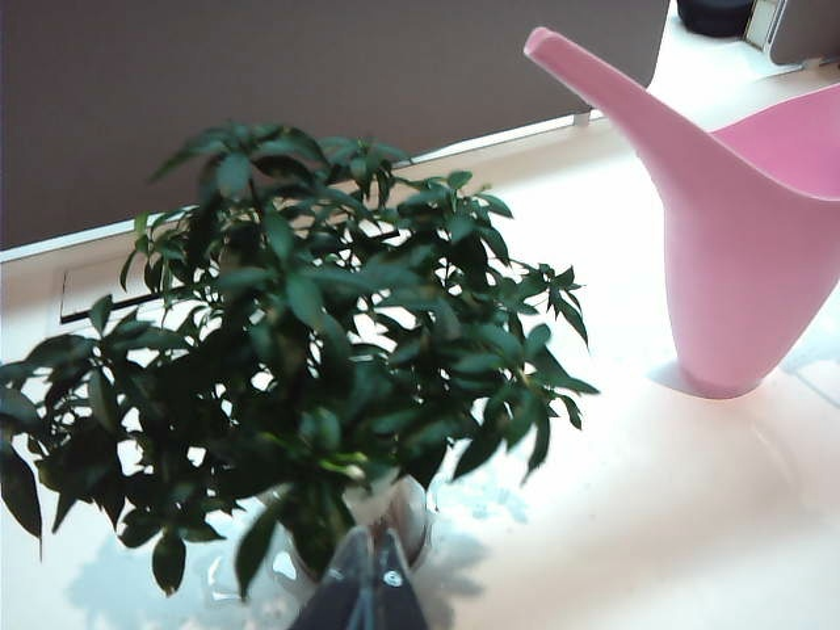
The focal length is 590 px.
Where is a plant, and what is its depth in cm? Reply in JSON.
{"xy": [343, 340], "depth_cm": 18.2}
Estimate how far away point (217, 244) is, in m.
0.218
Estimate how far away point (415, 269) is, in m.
0.223
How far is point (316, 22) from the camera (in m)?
0.633
